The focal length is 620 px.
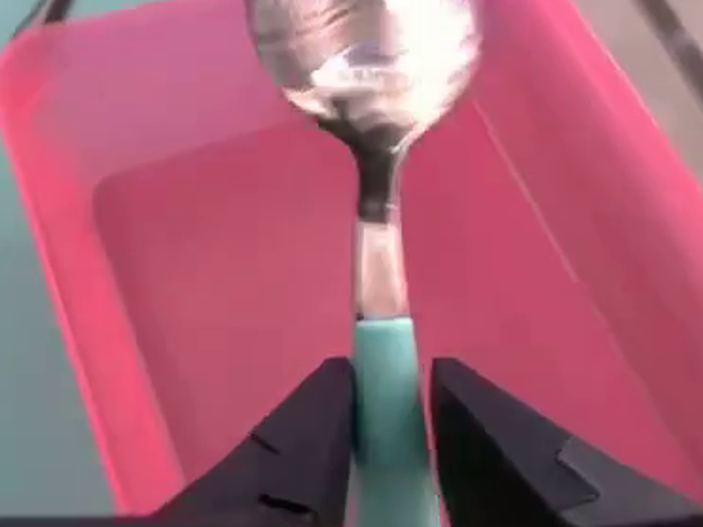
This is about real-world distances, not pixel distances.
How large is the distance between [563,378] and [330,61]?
18.8 centimetres

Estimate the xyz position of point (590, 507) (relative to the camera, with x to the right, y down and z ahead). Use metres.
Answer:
(0.023, 0.024, 0.059)

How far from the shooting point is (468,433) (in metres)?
0.083

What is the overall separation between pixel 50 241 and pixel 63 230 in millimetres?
24

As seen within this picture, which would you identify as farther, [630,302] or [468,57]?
[630,302]

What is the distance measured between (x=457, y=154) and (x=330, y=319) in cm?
9.9

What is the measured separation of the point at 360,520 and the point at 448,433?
18 mm

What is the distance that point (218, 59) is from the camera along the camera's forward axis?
0.238 meters

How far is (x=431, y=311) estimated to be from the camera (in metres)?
0.244

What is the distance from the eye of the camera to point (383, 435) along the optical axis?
9.1cm

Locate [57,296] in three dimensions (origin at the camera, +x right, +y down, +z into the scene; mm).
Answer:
(-80, 9, 166)

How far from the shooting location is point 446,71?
97 mm

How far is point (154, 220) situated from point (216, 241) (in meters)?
0.026

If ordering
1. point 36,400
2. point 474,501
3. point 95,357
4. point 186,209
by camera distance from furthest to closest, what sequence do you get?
point 186,209
point 36,400
point 95,357
point 474,501

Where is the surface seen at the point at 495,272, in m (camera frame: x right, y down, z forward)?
(0.060, 0.004, 0.257)

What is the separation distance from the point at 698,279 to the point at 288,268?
14.4 centimetres

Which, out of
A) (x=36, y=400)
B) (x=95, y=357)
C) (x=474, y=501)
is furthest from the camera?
(x=36, y=400)

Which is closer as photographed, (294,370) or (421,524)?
(421,524)

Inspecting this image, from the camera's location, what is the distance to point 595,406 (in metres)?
0.239

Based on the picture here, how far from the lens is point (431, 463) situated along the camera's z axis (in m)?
0.099

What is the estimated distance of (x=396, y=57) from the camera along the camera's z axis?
93 millimetres

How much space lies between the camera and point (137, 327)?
0.225 meters
